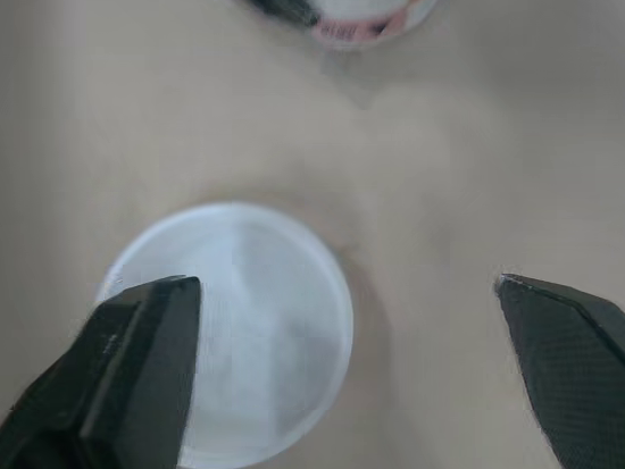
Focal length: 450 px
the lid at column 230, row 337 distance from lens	14.0 cm
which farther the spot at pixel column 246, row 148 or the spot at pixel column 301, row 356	the spot at pixel column 246, row 148
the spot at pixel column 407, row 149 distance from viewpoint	15.8 cm
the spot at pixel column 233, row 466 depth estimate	12.2 cm
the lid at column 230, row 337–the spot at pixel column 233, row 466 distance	3.7 cm
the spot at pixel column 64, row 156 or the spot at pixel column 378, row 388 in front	the spot at pixel column 378, row 388
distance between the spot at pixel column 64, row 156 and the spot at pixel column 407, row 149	12.6 cm
